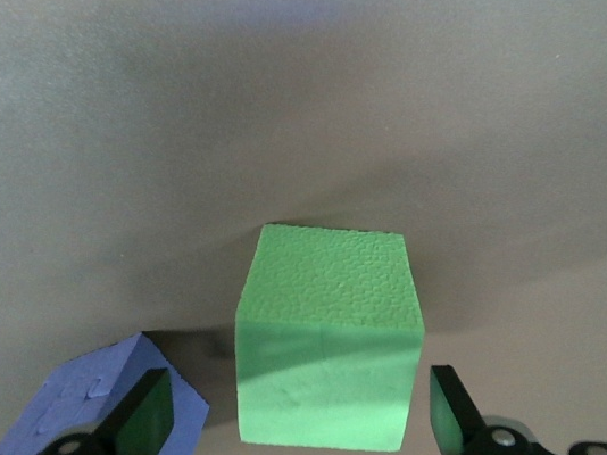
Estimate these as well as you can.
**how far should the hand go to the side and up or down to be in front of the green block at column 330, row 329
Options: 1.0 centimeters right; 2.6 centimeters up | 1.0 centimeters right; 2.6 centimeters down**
1.0 centimeters right; 2.6 centimeters up

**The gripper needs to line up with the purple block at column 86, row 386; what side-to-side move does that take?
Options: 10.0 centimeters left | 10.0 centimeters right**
10.0 centimeters left

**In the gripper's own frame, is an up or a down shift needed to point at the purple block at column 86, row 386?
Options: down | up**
down

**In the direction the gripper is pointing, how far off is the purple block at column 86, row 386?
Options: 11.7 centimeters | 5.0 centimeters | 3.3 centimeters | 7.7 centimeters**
3.3 centimeters

